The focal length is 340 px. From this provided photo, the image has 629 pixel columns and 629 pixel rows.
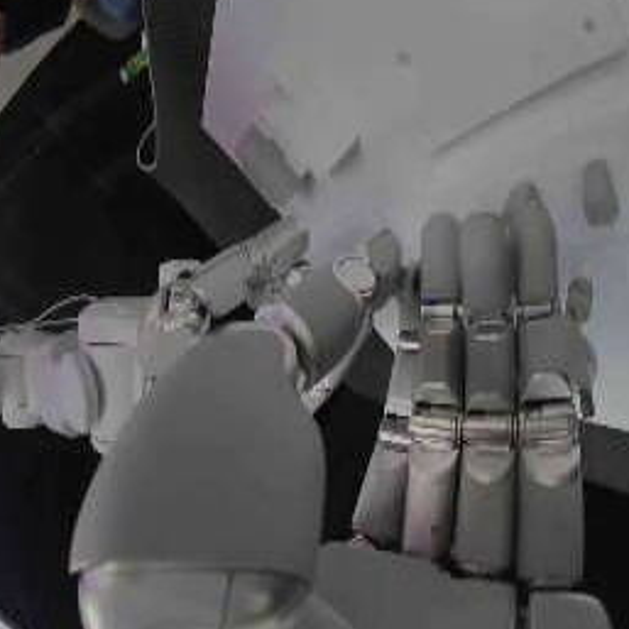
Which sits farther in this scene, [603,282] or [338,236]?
[338,236]

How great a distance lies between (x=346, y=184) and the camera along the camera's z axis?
260 millimetres

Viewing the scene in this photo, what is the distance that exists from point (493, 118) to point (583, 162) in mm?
45

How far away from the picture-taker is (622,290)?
5.26 inches

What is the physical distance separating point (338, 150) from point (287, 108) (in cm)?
5.0

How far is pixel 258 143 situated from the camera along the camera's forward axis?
0.263 m

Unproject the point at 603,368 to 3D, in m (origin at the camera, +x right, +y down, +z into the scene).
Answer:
(0.203, 0.026, 0.181)

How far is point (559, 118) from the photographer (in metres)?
0.110

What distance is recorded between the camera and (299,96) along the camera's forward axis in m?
0.216

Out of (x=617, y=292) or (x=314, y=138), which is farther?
(x=314, y=138)

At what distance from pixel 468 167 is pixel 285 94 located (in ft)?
0.438

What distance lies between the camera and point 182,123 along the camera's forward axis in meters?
0.401

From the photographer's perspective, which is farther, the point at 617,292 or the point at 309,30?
the point at 309,30

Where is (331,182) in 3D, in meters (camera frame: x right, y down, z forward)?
(0.013, -0.088, 0.271)

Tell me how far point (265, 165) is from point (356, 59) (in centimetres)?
12.1

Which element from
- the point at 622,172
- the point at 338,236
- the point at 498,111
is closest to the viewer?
the point at 622,172

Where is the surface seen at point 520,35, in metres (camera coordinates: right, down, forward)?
(0.076, -0.088, 0.098)

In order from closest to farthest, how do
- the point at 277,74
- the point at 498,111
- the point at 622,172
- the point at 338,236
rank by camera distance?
the point at 622,172 < the point at 498,111 < the point at 277,74 < the point at 338,236

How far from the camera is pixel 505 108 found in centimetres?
12.5

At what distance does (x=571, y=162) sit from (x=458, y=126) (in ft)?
0.186

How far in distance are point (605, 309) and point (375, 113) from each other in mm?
166

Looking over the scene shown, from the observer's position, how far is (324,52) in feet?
0.580

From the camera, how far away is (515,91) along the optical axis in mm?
115
